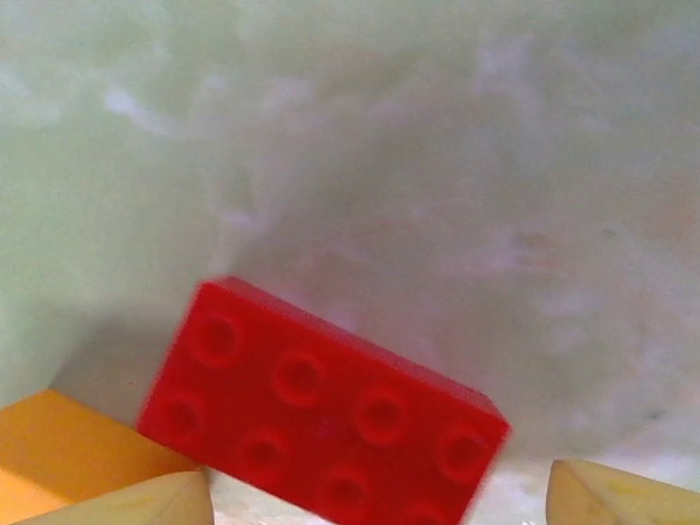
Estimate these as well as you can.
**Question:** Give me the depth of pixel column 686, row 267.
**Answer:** Roughly 11 cm.

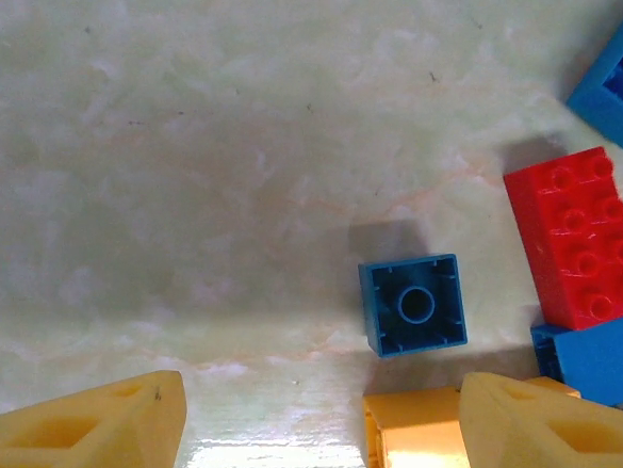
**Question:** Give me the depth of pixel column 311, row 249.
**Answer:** Roughly 16 cm.

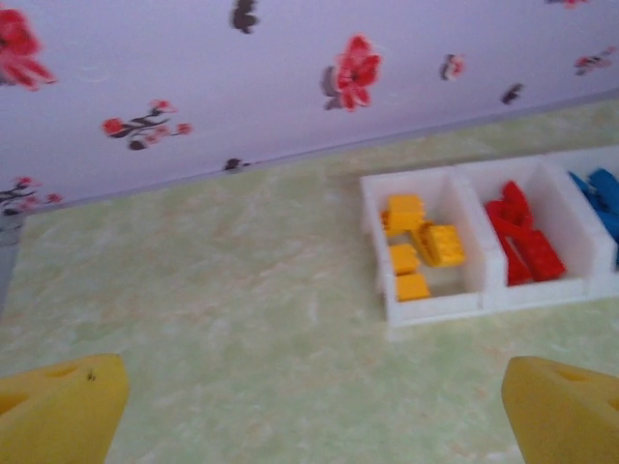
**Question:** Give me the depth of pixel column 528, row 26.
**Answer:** Roughly 55 cm.

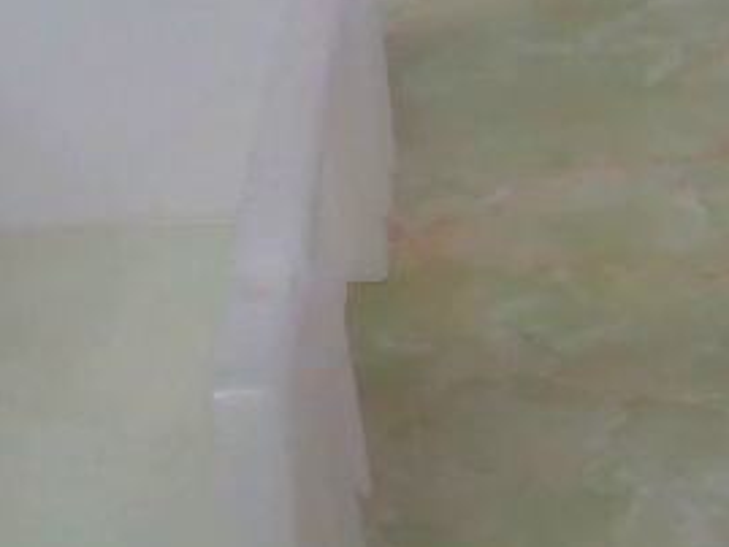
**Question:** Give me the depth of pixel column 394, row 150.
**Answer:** Roughly 29 cm.

